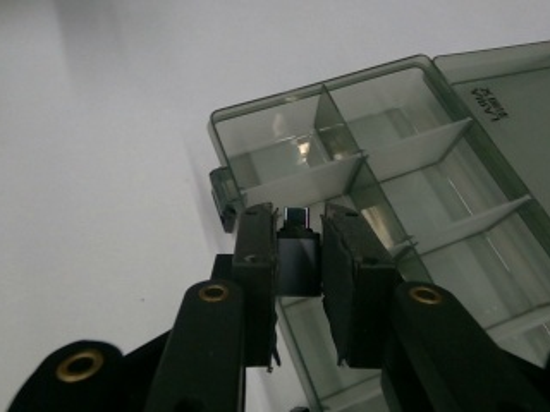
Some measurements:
From the camera, how far is point x=499, y=304?
(A) 97 mm
(B) 196 mm
=> B
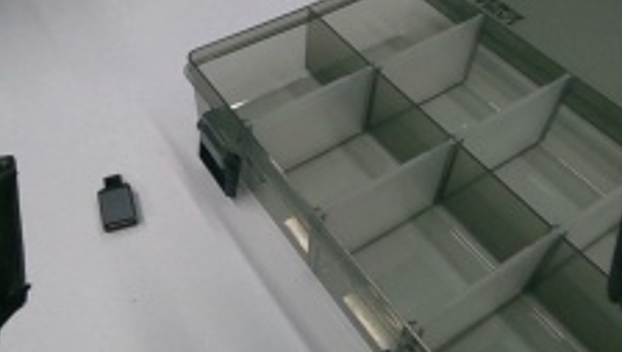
From the camera, how far is point x=40, y=209?
(A) 71 mm
(B) 253 mm
(C) 134 mm
=> B
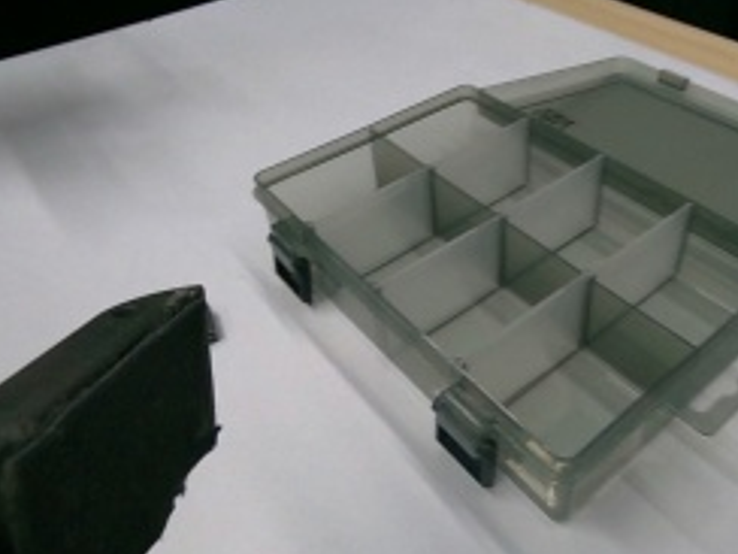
From the camera, how far is point x=25, y=358?
(A) 175 mm
(B) 541 mm
(C) 308 mm
=> C
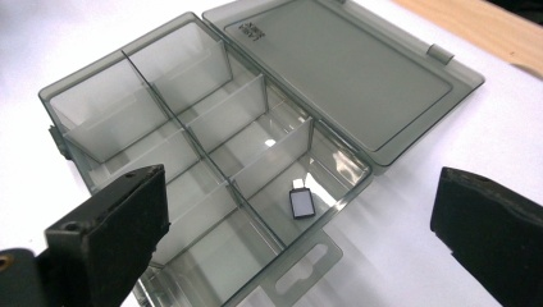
From the camera, how far is point x=28, y=124?
(A) 345 mm
(B) 239 mm
(C) 165 mm
=> B
